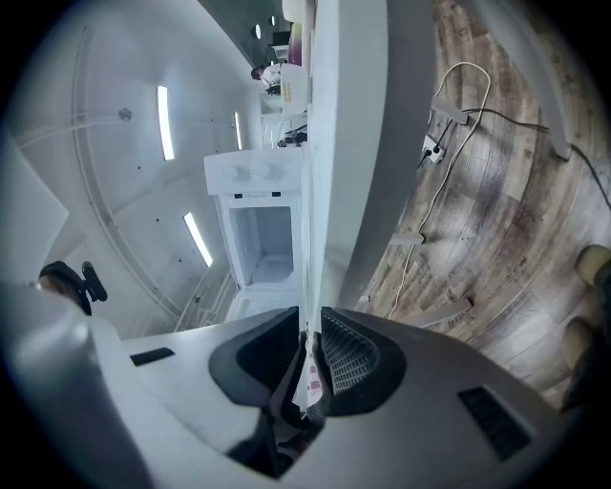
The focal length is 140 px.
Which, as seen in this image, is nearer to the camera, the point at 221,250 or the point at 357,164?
the point at 357,164

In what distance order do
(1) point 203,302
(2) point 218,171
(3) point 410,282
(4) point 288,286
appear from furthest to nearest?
(1) point 203,302, (3) point 410,282, (4) point 288,286, (2) point 218,171

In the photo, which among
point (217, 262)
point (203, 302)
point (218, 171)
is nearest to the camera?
point (218, 171)

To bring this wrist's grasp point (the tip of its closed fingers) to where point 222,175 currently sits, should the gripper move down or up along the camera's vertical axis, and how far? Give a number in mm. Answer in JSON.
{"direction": "up", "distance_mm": 205}

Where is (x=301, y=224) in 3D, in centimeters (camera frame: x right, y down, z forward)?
(-1.9, -4.1, 39.1)

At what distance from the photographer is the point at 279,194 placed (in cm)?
35.3

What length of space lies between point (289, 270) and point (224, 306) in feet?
11.360

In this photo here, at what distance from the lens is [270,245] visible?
674 mm

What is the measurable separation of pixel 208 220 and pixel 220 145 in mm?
2540

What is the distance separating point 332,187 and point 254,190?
30.5cm

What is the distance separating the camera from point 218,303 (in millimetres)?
2952

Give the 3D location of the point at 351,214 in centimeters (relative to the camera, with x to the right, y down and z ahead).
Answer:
(2.6, -1.5, 8.3)

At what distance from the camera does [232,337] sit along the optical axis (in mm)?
60

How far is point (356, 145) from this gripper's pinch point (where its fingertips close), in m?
0.113

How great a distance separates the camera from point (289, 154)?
28.4 centimetres

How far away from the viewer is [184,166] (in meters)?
2.611

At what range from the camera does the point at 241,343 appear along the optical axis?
56mm

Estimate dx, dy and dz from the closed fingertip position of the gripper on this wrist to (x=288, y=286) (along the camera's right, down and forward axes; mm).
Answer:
(-60, 107, 378)

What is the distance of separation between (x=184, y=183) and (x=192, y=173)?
16.21 inches

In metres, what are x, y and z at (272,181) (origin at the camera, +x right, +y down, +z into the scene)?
(-0.081, -0.133, 0.310)

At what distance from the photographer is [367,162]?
64 millimetres

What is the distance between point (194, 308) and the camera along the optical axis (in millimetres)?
2508

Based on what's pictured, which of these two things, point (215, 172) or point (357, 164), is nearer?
point (357, 164)

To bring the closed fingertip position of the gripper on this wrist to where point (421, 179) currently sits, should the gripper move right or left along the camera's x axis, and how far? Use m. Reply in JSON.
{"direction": "right", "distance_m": 0.727}

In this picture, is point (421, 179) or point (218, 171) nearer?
point (218, 171)

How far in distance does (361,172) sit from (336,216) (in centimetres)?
2.8

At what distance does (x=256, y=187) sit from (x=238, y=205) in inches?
3.34
